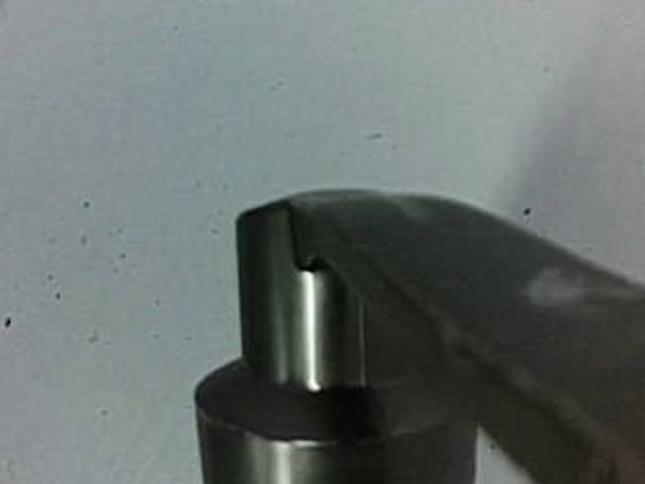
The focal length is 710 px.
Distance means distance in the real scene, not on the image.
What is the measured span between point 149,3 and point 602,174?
0.214 m

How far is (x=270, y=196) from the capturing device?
0.268 meters

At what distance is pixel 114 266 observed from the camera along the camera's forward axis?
0.277m

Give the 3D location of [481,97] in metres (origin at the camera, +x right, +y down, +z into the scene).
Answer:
(0.060, -0.054, 0.259)

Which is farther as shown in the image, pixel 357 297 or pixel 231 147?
pixel 231 147

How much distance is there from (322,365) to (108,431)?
212 mm

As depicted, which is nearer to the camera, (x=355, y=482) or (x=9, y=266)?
(x=355, y=482)

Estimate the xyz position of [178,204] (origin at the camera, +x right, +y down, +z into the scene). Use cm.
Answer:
(-5.7, -1.5, 27.8)

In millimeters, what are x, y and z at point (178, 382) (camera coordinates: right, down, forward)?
(-54, 52, 257)

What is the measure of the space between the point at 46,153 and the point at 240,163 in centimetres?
9.6

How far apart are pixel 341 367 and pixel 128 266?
0.218 meters

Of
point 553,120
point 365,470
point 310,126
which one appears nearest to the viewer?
point 365,470

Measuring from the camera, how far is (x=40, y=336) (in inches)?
10.92

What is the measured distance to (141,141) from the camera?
291 mm

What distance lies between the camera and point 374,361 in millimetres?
73

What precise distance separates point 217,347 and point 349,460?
19.5 centimetres

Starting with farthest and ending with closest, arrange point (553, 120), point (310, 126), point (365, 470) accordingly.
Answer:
point (310, 126), point (553, 120), point (365, 470)

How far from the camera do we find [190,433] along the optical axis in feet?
0.822

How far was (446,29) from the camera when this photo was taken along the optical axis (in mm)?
271

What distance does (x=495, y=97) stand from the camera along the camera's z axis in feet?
0.846

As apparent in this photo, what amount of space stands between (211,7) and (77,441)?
0.634ft

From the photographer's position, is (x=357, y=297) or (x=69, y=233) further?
(x=69, y=233)

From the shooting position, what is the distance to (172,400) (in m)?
0.256
